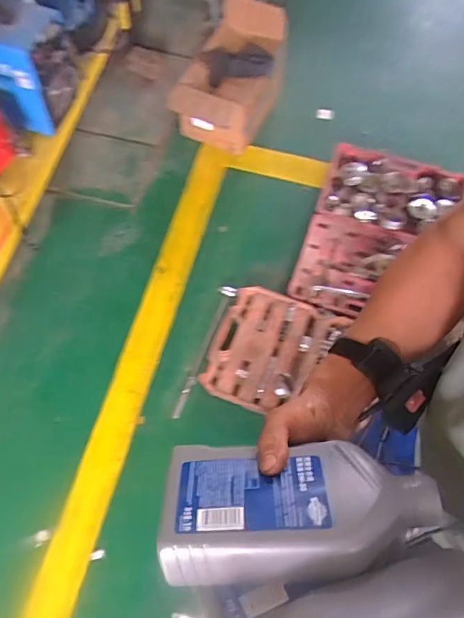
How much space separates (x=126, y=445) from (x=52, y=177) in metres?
1.002

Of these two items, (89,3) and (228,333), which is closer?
(228,333)

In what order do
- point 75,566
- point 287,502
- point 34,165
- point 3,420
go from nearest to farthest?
point 287,502 → point 75,566 → point 3,420 → point 34,165

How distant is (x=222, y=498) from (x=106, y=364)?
4.311 ft

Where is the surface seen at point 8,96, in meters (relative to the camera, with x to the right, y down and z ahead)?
(-0.677, -0.637, 1.469)

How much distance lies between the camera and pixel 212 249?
5.610 ft

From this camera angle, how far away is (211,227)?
5.687 ft

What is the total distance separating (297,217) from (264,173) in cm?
21.9

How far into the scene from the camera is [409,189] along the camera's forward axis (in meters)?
1.777

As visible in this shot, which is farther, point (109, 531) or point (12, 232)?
point (12, 232)

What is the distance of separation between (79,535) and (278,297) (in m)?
0.936

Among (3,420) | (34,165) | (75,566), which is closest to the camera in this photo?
(75,566)

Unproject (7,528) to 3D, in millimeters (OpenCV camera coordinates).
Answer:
(-688, 674, 1382)

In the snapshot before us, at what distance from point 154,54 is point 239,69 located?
1.505 ft

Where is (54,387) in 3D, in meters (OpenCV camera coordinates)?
(-0.574, 0.256, 1.506)

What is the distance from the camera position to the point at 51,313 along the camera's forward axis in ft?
5.095

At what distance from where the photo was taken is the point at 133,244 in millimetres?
1717

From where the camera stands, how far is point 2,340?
1.466 meters

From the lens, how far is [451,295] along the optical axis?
1.567 feet

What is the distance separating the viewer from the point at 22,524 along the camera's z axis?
55.27 inches

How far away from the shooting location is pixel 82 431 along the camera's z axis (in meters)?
1.505

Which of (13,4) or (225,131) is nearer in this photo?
(13,4)

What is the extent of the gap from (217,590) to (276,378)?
3.651ft
